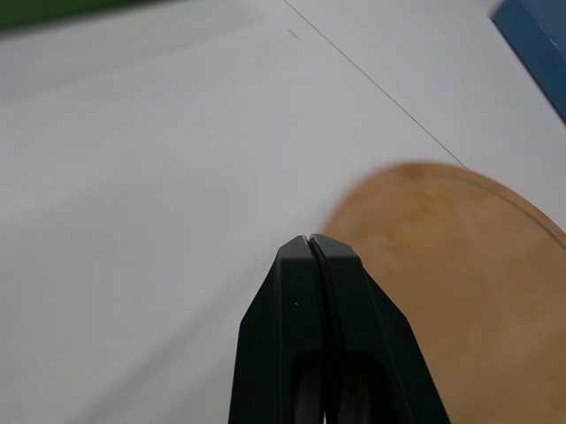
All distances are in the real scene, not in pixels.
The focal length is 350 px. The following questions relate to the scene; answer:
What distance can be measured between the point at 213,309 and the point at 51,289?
0.065m

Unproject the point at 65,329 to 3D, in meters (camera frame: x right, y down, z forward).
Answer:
(-0.084, 0.045, 0.134)

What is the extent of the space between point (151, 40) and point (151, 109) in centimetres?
5.5

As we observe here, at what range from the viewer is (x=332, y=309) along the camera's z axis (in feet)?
0.211

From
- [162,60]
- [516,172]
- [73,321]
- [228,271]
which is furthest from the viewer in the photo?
[516,172]

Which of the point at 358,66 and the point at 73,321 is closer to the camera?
the point at 73,321

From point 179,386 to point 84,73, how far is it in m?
0.165

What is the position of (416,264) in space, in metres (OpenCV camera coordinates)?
(0.072, 0.027, 0.184)

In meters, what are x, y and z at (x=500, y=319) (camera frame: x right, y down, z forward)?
(0.117, 0.057, 0.184)

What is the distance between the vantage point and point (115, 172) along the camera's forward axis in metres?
0.168

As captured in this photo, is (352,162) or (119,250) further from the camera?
(352,162)

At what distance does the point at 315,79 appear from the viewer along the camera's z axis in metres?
0.242

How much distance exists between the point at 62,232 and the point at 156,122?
7.3 centimetres

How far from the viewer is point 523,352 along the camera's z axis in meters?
0.177

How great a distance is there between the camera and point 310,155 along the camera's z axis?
207 mm

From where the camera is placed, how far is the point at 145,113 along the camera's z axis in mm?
187

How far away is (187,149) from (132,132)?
0.029m

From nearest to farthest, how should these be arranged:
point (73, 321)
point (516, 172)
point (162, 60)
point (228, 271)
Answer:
point (73, 321)
point (228, 271)
point (162, 60)
point (516, 172)

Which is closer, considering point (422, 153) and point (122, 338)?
point (122, 338)

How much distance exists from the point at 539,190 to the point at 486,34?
187 mm

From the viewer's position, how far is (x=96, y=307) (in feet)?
0.460

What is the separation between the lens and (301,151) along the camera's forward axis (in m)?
0.207

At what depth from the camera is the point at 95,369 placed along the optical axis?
13.1 centimetres
